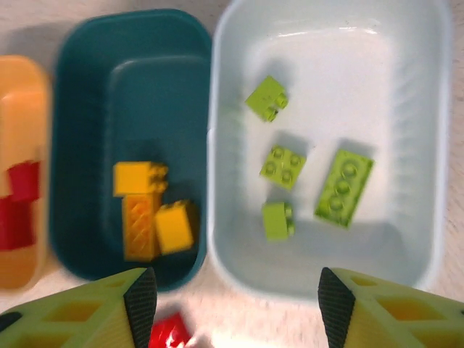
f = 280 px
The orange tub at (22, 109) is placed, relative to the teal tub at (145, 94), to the left in this shot.
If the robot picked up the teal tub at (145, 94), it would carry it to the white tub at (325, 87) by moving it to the right in the frame.
